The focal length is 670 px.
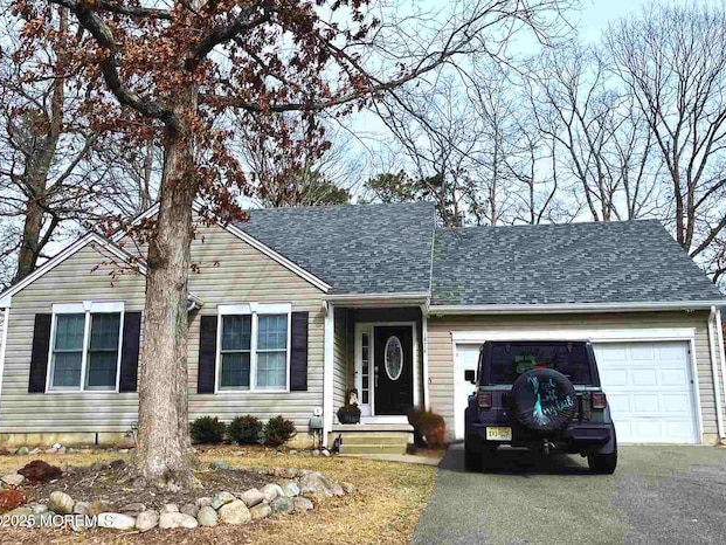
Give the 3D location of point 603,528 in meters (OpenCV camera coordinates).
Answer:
(2.06, 2.18, 5.69)

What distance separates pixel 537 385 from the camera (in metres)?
7.79

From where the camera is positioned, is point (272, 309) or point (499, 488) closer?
point (499, 488)

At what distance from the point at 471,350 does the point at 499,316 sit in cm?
92

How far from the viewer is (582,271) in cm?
1475

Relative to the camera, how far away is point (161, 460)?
666 cm

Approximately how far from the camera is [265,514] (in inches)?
239

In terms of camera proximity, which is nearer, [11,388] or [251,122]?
[251,122]

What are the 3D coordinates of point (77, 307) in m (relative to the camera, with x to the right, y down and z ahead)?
(-5.77, 0.70, 13.46)

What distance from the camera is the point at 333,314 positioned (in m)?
13.0

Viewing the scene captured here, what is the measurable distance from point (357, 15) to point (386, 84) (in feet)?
2.81

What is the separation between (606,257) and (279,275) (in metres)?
7.61

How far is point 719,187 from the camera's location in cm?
2367

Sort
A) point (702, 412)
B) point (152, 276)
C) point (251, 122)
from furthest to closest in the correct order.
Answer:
point (702, 412) → point (251, 122) → point (152, 276)

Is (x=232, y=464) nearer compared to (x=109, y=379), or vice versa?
(x=232, y=464)

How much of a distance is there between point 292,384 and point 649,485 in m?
6.76

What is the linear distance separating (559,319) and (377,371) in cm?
397

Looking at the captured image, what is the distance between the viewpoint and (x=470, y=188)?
30.6ft

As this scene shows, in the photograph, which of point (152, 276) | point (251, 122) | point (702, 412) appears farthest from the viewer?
point (702, 412)

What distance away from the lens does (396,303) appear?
1304 centimetres

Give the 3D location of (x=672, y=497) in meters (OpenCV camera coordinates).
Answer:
(3.26, 2.37, 7.01)

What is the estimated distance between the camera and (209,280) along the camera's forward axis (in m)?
13.5

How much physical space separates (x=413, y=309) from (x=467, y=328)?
1217 mm
